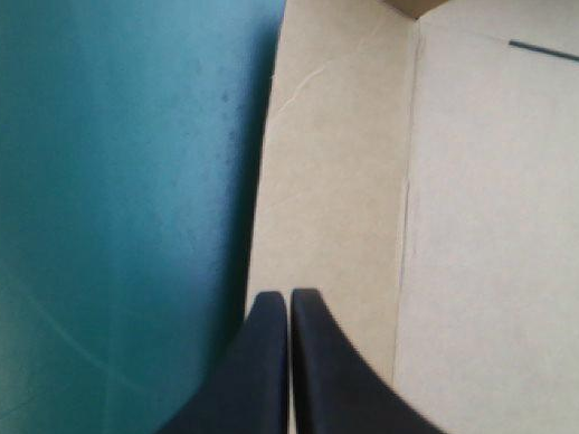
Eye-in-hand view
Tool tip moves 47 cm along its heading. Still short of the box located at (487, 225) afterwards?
no
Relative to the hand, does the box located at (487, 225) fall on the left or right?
Going by the photo, right.
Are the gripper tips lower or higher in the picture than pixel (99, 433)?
The gripper tips are higher in the picture.
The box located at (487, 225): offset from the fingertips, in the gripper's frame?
Go 12.0 cm right, 6.4 cm down and 19.3 cm forward.
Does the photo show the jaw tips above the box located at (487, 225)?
No.
